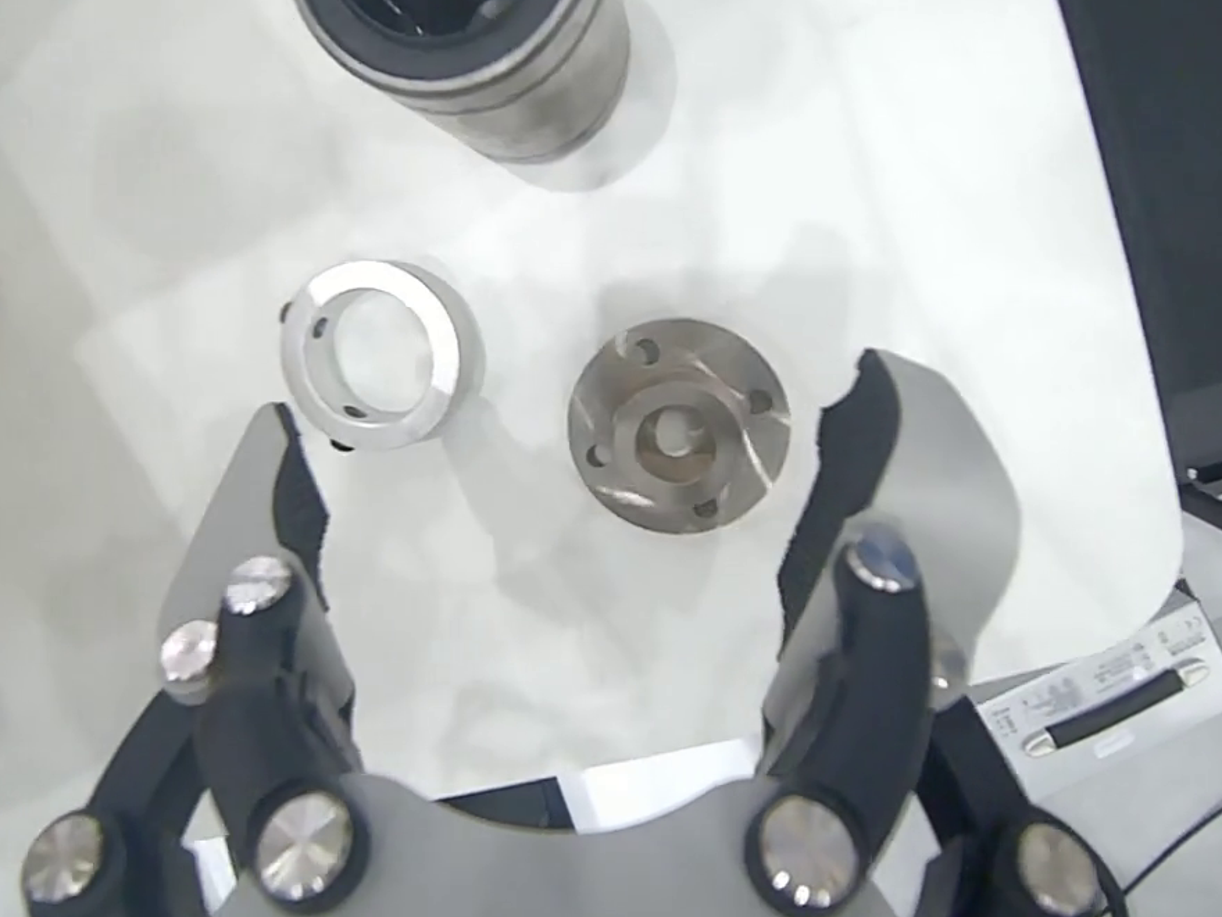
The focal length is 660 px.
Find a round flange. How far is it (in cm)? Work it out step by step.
Location: (676, 410)
Opposite edges: (568, 425), (789, 425)
Size in the image = 789 - 568 = 221 px
Physical size ≈ 5.8 cm
Depth = focal length × physical size / size in the image = 660 × 5.8 / 221 = 17.3 cm
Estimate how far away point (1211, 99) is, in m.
0.587
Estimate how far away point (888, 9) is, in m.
0.149
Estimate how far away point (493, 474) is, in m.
0.188
